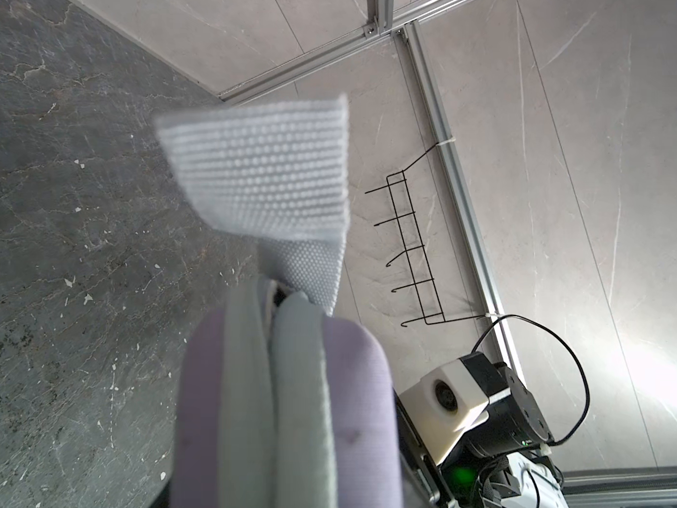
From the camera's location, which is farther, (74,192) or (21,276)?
(74,192)

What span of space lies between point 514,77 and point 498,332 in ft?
1.70

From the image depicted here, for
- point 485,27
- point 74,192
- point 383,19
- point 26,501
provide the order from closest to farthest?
1. point 26,501
2. point 74,192
3. point 383,19
4. point 485,27

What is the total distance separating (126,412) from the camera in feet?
1.06

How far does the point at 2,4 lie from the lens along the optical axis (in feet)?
0.86

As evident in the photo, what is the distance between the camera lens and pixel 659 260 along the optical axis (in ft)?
2.44

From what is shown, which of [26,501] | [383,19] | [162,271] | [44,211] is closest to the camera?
[26,501]

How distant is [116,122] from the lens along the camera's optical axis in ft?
1.27

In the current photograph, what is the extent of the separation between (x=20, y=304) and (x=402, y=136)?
0.74 m

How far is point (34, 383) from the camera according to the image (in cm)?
24.1

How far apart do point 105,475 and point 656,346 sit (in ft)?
3.17

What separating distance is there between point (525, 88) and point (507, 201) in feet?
0.74

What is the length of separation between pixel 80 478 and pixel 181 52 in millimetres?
631

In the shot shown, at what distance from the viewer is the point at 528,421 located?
0.955ft

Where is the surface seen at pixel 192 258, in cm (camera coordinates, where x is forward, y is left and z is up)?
(49.1, 23.6, -0.6)

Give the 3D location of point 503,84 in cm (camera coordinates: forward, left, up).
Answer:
(73.9, -35.1, 34.7)

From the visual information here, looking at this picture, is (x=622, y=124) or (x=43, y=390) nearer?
(x=43, y=390)

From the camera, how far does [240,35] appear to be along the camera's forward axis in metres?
0.58

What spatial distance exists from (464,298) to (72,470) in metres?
0.75

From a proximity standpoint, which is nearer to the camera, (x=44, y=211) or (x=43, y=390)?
(x=43, y=390)

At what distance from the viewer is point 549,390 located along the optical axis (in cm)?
79.7

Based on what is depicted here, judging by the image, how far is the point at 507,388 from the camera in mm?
266

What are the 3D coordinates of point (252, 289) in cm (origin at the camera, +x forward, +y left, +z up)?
(7.1, 2.0, -0.7)
